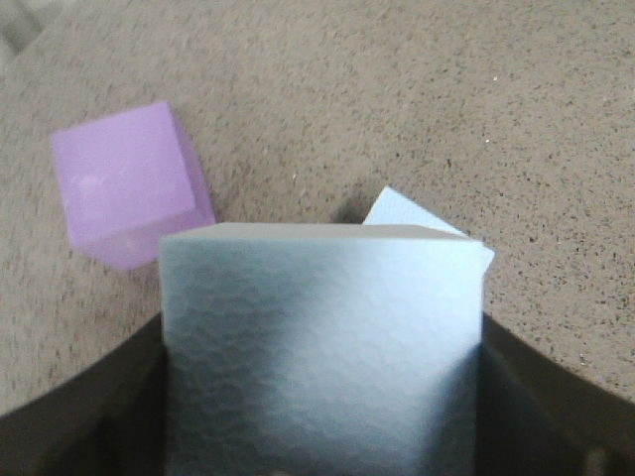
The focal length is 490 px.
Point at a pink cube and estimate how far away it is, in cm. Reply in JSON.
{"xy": [133, 187], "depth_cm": 23.3}
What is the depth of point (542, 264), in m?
0.284
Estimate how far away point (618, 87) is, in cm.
32.0
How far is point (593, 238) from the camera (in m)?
0.289
